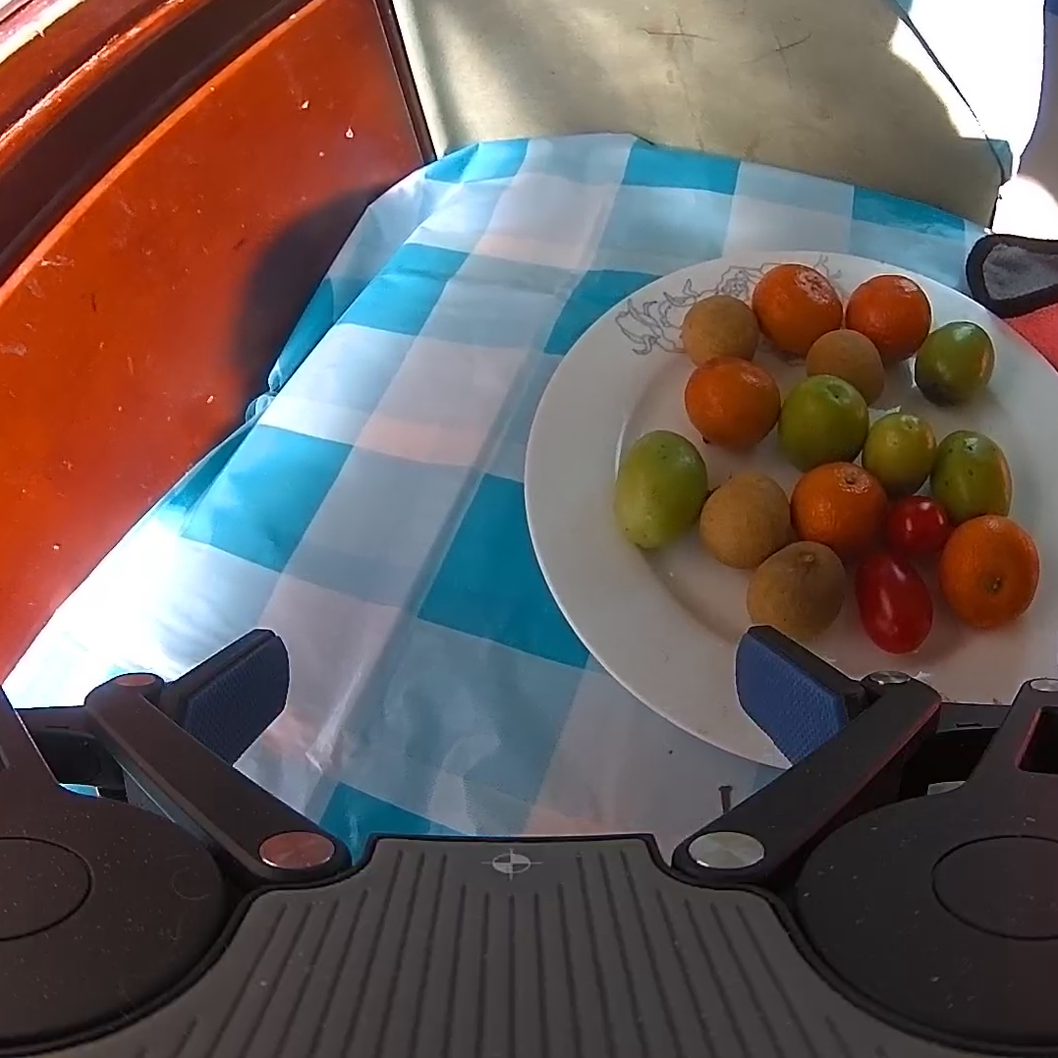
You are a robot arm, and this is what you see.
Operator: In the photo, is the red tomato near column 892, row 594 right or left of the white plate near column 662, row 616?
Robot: Right.
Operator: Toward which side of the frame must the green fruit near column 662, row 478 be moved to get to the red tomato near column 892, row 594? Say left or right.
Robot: Right.
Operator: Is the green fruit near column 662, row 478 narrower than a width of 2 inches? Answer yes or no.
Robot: Yes.
